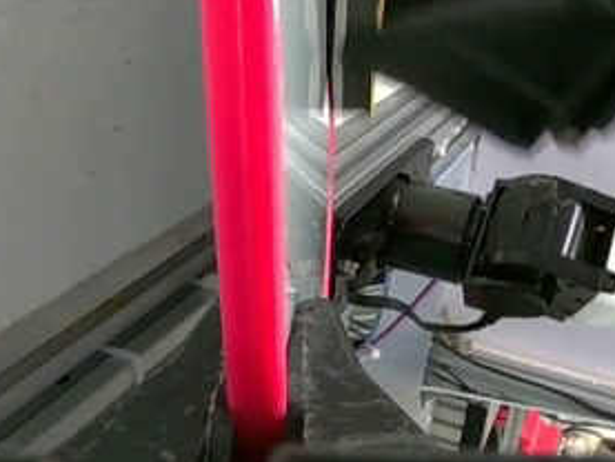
* **camera-to-spot at pixel (451, 227) distance (millimetres):** 569
* **nearer item, the spot at pixel (469, 114) vs the spot at pixel (462, 236):** spot at pixel (469, 114)
* **the spot at pixel (416, 307) or the spot at pixel (27, 334) farther away:** spot at pixel (416, 307)
